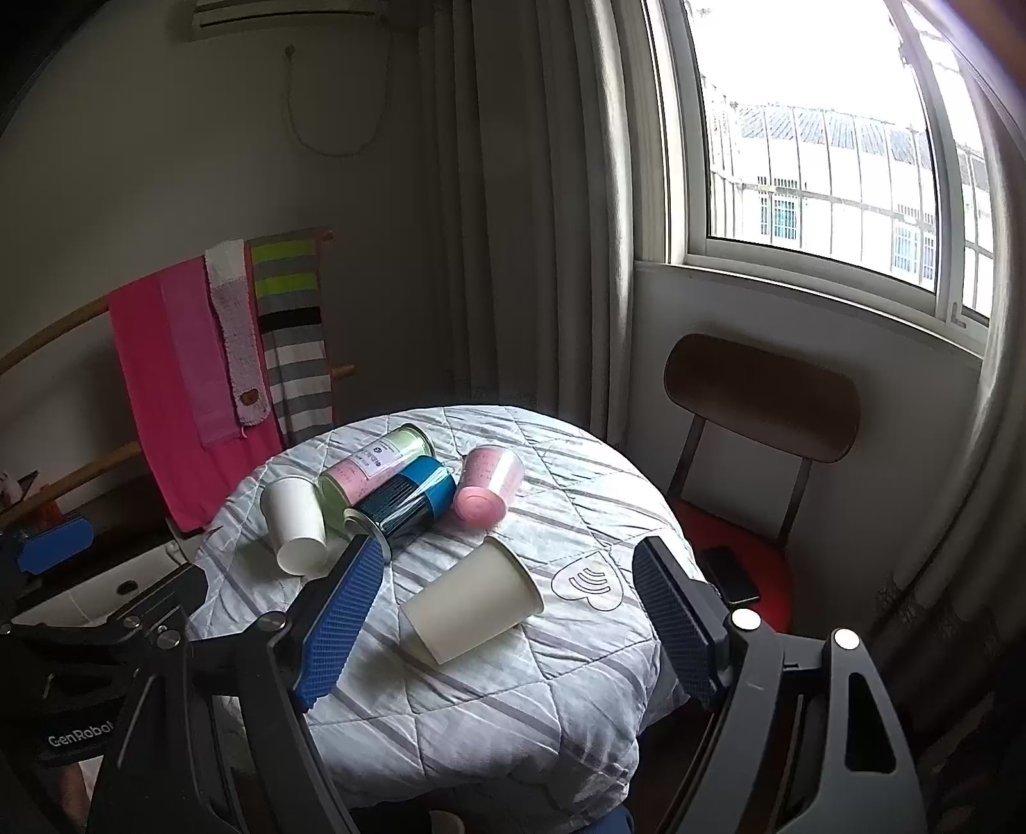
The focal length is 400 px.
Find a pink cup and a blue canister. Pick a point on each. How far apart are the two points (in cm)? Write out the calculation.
Pink cup: pixel (493, 470), depth ≈ 40.5 cm
Blue canister: pixel (415, 496), depth ≈ 37.5 cm
Gap in the image plane ≈ 7.9 cm
Depth gap = 40.5 - 37.5 = 3.0 cm
Distance = √(gap in the image plane² + depth gap²) = √(7.9² + 3.0²) = 8.5 cm
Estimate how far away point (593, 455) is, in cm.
51.7
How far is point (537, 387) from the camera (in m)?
1.208
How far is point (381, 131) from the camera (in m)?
1.217
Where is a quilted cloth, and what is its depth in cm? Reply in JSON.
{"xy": [521, 736], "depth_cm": 21.0}
